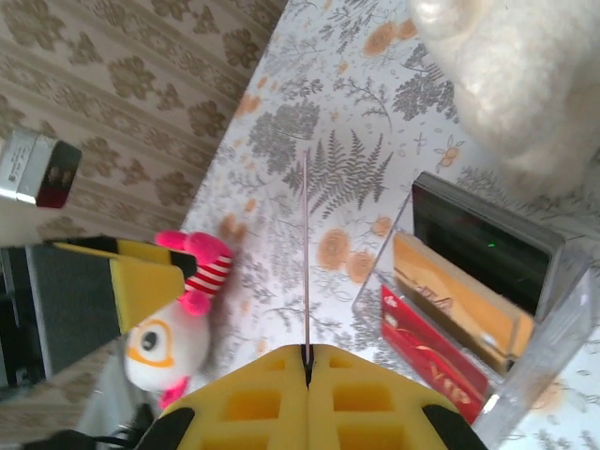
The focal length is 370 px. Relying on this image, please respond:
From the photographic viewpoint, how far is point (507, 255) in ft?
0.573

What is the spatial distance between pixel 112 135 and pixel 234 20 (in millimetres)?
290

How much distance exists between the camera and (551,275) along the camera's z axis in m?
0.157

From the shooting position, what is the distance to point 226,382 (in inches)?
2.81

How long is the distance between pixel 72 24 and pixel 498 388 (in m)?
0.659

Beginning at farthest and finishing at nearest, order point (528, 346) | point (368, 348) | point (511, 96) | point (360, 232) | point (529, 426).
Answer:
point (360, 232)
point (368, 348)
point (529, 426)
point (528, 346)
point (511, 96)

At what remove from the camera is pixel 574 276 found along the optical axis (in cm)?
15.5

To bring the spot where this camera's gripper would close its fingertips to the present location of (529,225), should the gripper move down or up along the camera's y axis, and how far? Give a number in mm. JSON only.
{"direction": "up", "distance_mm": 35}

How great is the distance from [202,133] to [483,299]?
59.7 centimetres

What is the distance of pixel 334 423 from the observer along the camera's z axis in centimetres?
5.7

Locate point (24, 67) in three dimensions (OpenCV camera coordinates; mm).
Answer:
(-389, -221, 507)

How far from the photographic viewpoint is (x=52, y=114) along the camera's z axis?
540mm

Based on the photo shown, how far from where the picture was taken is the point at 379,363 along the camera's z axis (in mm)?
277

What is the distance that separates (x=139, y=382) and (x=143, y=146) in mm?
388

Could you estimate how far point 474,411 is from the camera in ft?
0.655

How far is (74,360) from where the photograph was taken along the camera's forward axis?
16.1 cm

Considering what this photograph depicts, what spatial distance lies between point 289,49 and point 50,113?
370 millimetres

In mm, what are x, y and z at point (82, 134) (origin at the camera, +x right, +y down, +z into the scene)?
(-346, -142, 569)

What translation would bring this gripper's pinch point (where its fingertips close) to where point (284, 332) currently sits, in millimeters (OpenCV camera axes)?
(-19, 71, 271)

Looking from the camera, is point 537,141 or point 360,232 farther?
point 360,232

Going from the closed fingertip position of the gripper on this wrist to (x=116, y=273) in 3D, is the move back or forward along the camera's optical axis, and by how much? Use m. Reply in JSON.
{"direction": "forward", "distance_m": 0.073}

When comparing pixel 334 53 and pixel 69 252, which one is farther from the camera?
pixel 334 53

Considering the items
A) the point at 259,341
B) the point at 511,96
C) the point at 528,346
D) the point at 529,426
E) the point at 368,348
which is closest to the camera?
the point at 511,96

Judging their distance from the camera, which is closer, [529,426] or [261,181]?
[529,426]

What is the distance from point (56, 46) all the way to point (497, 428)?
669 millimetres

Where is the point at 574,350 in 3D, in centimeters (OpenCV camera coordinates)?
(14.6, 6.7, 19.4)

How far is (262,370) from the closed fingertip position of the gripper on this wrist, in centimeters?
2.0
